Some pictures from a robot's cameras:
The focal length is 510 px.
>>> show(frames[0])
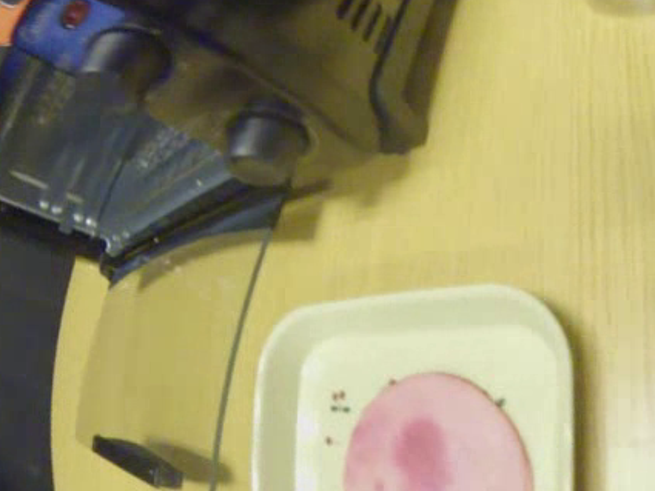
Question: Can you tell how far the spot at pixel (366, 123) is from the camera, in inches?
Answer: 8.5 inches

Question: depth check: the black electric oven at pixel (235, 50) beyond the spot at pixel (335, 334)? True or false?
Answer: False

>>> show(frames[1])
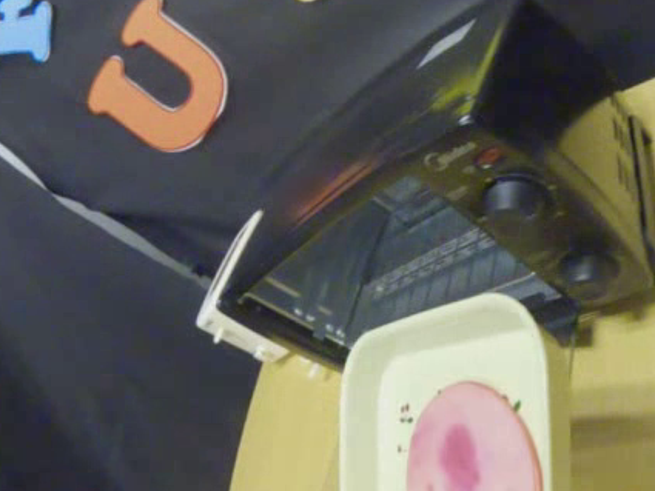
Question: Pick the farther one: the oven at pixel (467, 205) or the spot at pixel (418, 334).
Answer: The oven at pixel (467, 205)

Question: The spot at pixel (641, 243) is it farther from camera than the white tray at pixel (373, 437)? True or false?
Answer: True

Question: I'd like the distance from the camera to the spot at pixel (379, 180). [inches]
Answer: 11.2 inches

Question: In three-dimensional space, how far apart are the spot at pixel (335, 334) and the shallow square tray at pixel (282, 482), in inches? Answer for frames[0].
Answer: 3.3 inches

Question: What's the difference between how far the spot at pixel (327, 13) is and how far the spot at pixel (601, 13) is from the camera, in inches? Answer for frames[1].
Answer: 5.9 inches

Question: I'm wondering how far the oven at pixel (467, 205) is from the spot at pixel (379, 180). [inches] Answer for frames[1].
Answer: 2.1 inches

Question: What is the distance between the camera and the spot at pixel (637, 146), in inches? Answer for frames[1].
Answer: 13.3 inches

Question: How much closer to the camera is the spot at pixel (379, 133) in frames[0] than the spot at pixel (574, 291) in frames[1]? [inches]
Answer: 1.6 inches

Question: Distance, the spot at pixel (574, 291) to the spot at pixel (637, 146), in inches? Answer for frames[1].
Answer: 6.8 inches

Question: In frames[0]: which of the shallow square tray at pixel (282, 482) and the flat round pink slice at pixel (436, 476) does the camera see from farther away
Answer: The shallow square tray

